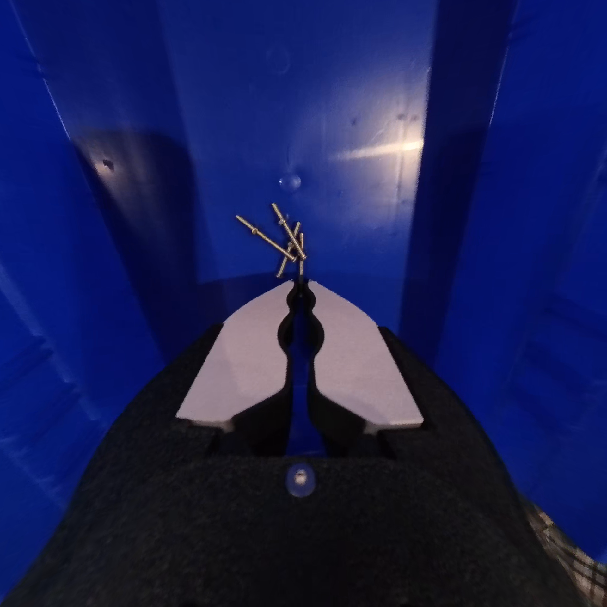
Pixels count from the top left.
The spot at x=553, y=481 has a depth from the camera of 11 centimetres.
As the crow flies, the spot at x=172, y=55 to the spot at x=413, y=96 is 10 centimetres.
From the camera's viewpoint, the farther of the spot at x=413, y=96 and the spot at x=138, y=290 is the spot at x=138, y=290.
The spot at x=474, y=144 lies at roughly 12 centimetres from the camera.
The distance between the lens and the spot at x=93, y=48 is 9 centimetres.
